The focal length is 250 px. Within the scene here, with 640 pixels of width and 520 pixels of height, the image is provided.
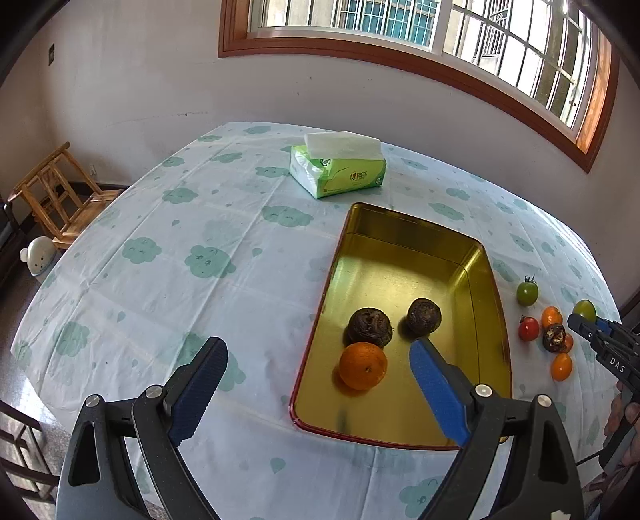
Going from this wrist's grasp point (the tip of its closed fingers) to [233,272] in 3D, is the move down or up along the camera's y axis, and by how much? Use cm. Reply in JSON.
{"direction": "up", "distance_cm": 3.4}

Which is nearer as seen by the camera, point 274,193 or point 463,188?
point 274,193

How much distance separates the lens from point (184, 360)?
7.20 inches

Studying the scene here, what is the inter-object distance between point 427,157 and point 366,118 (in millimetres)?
295

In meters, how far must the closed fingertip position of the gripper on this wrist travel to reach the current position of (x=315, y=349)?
0.083

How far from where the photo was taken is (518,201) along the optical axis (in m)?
0.504

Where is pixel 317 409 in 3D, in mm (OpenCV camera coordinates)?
(-1, 109, 173)

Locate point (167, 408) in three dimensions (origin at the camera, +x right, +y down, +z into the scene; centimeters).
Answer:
(-4.9, 4.4, 5.9)

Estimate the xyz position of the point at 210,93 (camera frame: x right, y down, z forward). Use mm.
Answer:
(-436, -718, 731)

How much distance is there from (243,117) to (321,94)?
0.320 meters

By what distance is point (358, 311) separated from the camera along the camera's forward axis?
0.217 metres

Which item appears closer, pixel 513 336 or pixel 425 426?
pixel 425 426

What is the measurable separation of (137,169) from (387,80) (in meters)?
1.393

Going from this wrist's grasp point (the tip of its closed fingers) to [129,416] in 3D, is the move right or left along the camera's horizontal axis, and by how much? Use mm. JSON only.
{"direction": "left", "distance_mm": 61}

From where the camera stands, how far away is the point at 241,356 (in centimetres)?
19.5

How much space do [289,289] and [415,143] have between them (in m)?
0.751

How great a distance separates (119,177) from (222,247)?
163.8 centimetres

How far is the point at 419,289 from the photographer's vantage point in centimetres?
26.3

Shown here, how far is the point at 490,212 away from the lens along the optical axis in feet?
1.376

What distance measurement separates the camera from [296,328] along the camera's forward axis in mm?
220

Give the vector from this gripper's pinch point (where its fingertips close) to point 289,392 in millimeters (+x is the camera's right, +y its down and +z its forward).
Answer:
(-23, 62, 50)

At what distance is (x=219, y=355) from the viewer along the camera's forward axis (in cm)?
9.9

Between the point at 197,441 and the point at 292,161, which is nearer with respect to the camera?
the point at 197,441

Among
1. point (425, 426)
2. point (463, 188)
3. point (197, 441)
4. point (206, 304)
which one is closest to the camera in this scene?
point (197, 441)

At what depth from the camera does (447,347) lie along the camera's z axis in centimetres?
21.8

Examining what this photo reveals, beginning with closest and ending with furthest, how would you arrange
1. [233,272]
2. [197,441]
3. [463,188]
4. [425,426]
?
[197,441] → [425,426] → [233,272] → [463,188]

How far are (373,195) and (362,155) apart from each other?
0.070m
